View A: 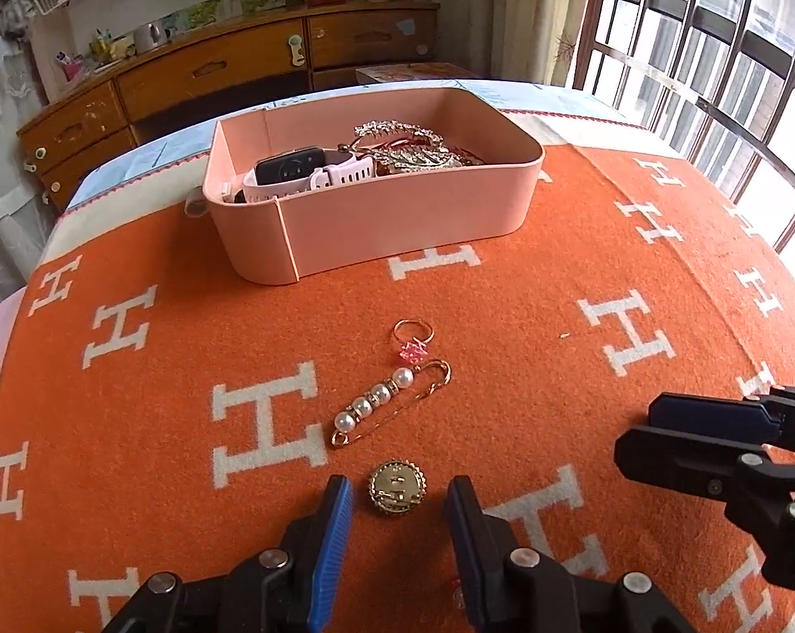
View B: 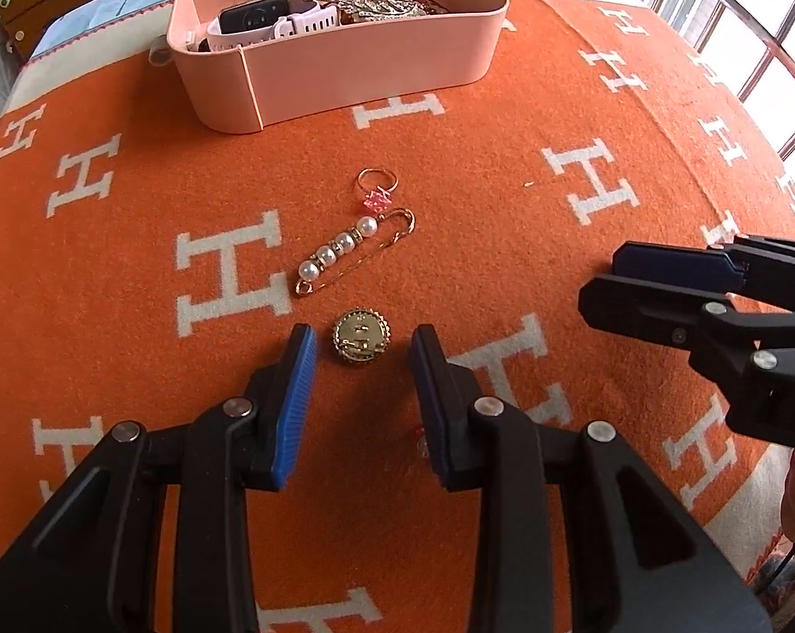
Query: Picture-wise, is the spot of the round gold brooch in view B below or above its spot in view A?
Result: above
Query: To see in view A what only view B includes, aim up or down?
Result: down
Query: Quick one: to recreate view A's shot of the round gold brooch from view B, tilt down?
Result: no
